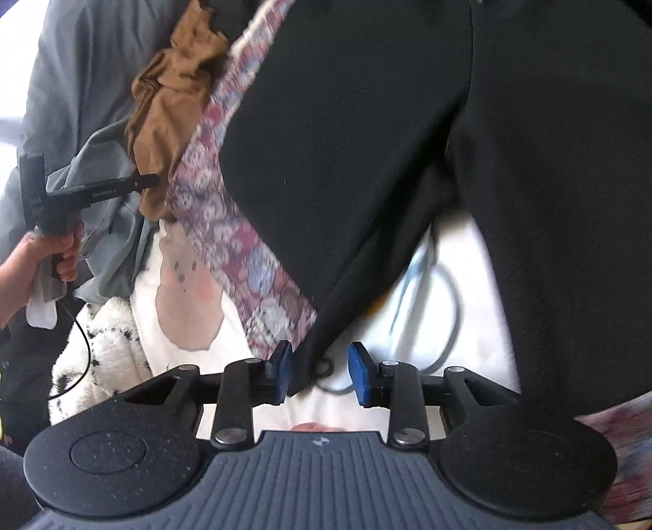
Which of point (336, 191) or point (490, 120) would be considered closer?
point (490, 120)

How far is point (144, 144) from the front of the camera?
1.399 ft

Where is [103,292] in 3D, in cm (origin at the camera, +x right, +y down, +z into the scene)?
(-46.1, 3.3, 51.0)

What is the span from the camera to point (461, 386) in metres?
0.080

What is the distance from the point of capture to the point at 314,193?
19.1 centimetres

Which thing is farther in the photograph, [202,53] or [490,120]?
[202,53]

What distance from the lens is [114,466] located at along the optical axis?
0.130 feet

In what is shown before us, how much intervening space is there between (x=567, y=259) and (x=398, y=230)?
0.292ft

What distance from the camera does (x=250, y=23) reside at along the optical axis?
1.128 ft

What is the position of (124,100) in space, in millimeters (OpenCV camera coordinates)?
(-460, -404, 492)

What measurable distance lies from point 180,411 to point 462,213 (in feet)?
0.483

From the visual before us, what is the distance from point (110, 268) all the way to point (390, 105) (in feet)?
1.913

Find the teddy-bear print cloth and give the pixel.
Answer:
[228, 228]

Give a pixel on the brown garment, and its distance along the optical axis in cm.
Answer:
(171, 109), 39.0 cm

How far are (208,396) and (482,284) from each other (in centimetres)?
12.7

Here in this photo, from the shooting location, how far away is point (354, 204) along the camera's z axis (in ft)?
0.556

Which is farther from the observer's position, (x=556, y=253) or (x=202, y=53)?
(x=202, y=53)

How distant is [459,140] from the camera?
13.0 cm

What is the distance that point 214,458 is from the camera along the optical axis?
51 mm
